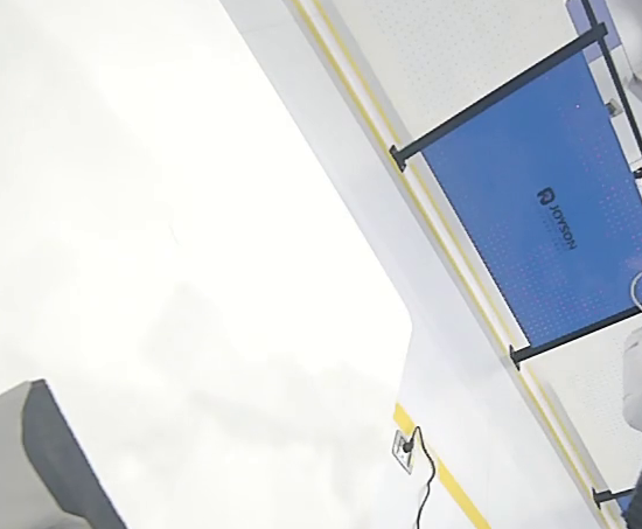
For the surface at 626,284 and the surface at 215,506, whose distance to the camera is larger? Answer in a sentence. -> Between the surface at 626,284 and the surface at 215,506, the one lying at greater depth is the surface at 626,284.
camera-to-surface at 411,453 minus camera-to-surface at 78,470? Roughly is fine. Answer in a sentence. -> Compared with the surface at 78,470, the surface at 411,453 is farther from the lens by 1.8 m.
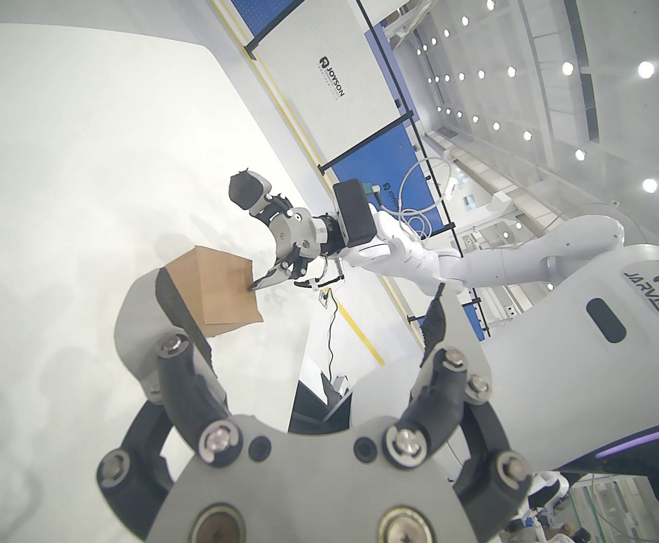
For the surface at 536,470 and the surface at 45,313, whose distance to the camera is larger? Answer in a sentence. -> Between the surface at 536,470 and the surface at 45,313, the one lying at greater depth is the surface at 536,470.
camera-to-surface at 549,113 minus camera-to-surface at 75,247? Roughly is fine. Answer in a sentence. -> Compared with the surface at 75,247, the surface at 549,113 is farther from the lens by 3.6 m.
